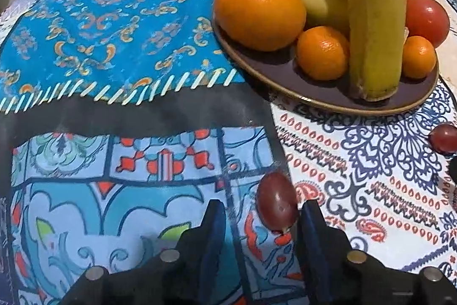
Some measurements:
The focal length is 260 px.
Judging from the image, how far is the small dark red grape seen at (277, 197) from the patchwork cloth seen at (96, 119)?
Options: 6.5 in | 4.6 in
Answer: 4.6 in
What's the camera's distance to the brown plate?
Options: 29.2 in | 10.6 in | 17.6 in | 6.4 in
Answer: 6.4 in
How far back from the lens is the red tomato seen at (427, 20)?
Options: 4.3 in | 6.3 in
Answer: 6.3 in
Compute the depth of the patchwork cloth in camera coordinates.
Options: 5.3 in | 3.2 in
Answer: 5.3 in
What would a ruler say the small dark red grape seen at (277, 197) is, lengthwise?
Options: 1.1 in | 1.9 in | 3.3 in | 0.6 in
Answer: 1.1 in
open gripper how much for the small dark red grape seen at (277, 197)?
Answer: 0.8 in
